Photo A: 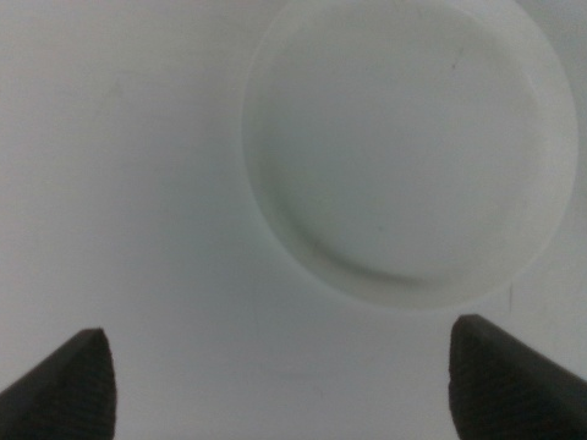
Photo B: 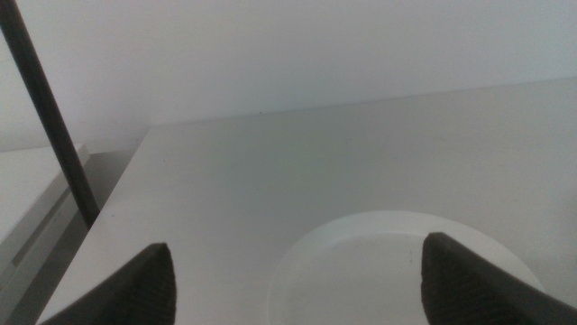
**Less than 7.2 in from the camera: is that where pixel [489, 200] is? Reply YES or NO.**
NO

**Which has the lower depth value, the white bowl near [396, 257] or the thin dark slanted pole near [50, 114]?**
the white bowl

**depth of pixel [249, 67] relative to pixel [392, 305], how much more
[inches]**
12.8 in

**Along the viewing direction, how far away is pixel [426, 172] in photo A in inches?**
12.1 in

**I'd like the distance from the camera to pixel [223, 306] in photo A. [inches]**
11.1 in

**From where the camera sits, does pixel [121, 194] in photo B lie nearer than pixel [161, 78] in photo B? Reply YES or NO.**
YES

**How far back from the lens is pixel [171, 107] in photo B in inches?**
25.6 in

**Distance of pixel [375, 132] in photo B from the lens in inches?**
21.9 in

